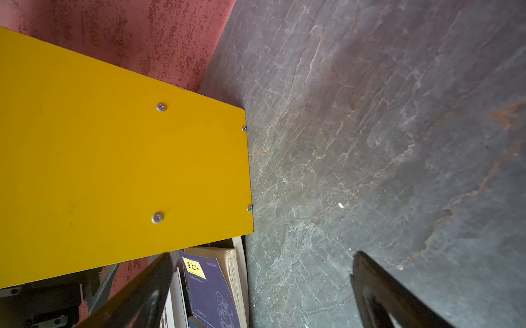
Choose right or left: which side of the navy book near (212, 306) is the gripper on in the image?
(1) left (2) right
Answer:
(2) right
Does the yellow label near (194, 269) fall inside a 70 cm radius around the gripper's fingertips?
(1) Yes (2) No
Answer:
(1) Yes
